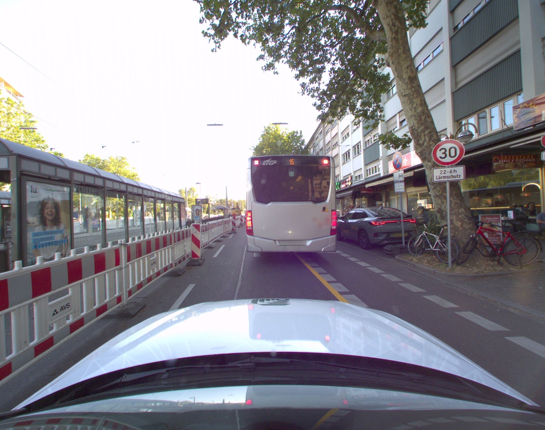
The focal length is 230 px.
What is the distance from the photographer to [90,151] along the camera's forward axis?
9.49ft

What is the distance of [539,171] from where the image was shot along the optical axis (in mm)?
8781

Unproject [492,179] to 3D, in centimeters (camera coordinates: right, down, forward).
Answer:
(1340, -213, 1452)

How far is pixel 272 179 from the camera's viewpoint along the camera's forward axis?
6.39 m

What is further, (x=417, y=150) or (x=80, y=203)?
(x=417, y=150)

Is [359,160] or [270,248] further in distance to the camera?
[359,160]

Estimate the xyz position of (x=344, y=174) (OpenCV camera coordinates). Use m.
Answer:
(8.99, -5.02, 29.42)

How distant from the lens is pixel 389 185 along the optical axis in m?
19.1

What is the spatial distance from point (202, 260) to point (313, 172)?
4128mm

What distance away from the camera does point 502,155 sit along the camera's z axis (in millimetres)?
9769

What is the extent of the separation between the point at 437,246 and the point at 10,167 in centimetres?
979

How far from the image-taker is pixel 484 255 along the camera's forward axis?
5.69 m

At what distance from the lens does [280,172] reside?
21.1 ft

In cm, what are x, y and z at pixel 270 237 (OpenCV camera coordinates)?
(-7, 59, 644)

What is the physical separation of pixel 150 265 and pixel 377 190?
20.5 meters

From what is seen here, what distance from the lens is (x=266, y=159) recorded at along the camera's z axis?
641 cm

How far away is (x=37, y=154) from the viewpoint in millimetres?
5129

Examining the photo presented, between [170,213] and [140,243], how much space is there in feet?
32.9

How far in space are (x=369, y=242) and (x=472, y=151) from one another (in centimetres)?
532

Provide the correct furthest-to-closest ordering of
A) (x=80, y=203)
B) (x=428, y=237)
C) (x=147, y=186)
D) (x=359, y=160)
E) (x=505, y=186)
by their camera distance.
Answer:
(x=359, y=160), (x=505, y=186), (x=147, y=186), (x=428, y=237), (x=80, y=203)

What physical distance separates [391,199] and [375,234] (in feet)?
41.0

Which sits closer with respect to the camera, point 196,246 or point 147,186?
point 196,246

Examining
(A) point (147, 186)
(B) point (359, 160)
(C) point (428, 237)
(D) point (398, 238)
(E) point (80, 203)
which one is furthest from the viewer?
(B) point (359, 160)
